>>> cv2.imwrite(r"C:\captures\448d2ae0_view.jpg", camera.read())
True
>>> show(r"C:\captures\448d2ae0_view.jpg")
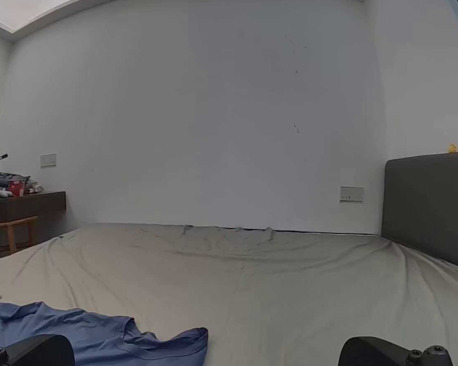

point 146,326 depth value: 0.39 m
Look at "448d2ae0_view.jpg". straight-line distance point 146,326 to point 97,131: 1.46 m
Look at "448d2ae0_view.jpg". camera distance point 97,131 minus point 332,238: 0.25 m
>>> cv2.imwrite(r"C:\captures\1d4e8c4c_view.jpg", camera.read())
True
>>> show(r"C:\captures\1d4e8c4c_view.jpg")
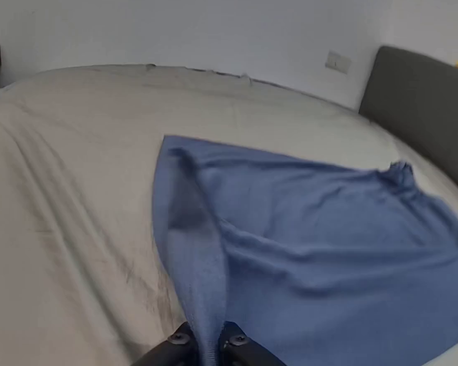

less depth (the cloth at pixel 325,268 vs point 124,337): point 124,337
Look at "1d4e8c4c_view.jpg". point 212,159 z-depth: 0.34 m
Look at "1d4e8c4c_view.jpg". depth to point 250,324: 0.14 m
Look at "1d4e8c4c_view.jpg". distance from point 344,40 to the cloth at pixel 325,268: 1.47 m
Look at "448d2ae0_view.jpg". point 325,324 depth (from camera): 0.42 m
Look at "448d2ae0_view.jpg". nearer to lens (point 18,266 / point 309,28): point 18,266
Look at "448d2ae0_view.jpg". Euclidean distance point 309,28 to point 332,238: 1.43 m
